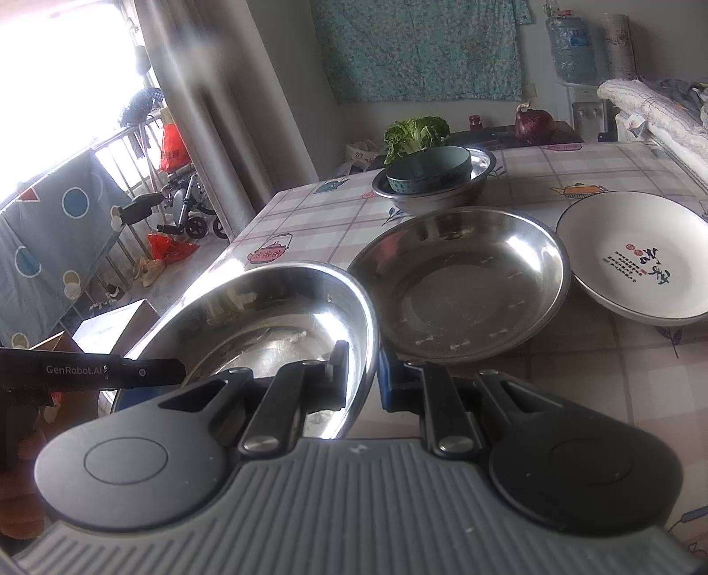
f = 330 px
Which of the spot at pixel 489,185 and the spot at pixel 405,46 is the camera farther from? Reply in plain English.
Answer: It's the spot at pixel 405,46.
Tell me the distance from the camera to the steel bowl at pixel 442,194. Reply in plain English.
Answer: Roughly 36.2 centimeters from the viewpoint.
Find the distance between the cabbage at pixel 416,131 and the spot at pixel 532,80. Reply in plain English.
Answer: Around 155.0 centimeters.
